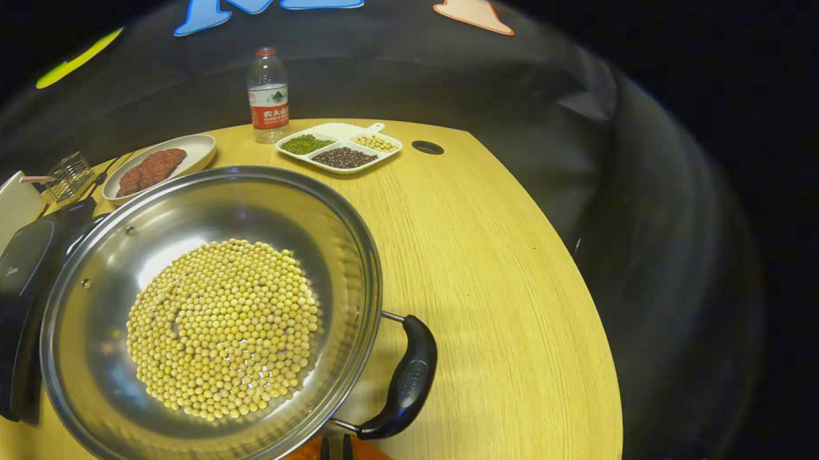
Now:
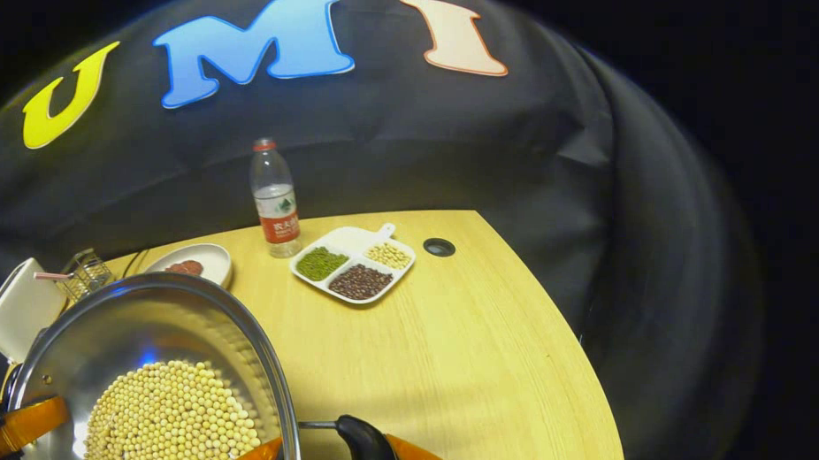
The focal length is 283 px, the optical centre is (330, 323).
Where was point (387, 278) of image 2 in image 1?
[372, 157]
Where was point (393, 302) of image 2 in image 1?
[375, 177]
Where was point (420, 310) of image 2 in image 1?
[403, 187]
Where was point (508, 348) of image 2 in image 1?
[492, 231]
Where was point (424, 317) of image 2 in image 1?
[407, 192]
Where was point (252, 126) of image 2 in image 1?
[257, 38]
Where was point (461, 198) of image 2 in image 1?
[455, 120]
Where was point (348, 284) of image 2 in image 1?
[332, 159]
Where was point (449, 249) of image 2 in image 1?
[438, 151]
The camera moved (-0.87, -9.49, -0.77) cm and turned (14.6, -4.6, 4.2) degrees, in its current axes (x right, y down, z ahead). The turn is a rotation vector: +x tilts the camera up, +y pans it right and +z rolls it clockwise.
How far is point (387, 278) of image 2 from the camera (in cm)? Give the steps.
In image 1: (372, 157)
Lens distortion: too large to triangulate
Depth by eye ≈ 36.9 cm
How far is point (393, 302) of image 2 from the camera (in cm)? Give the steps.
In image 1: (375, 177)
Lens distortion: too large to triangulate
Depth by eye ≈ 35.3 cm
